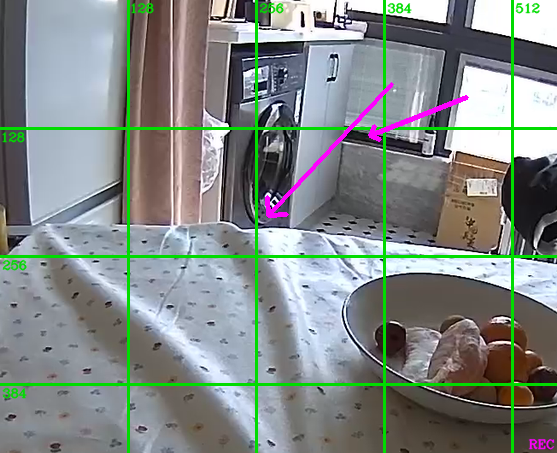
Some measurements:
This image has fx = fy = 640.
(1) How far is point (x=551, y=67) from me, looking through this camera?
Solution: The depth of point (x=551, y=67) is 2.78 meters.
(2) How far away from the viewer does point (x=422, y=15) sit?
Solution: In camera coordinates, point (x=422, y=15) has a depth of 2.97 meters.
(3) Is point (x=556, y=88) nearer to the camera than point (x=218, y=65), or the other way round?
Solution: Out of point (x=218, y=65) and point (x=556, y=88), closest to the camera is point (x=218, y=65).
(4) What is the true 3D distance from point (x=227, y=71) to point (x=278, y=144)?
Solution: As the crow flies, point (x=227, y=71) to point (x=278, y=144) is 0.49 meters.
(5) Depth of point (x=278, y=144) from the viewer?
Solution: The distance between the lens and point (x=278, y=144) is 2.26 meters.
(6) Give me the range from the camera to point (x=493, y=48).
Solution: In this image, the depth of point (x=493, y=48) is roughly 2.85 meters.
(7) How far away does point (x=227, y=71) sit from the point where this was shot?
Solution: The range from the camera to point (x=227, y=71) is 1.83 meters.
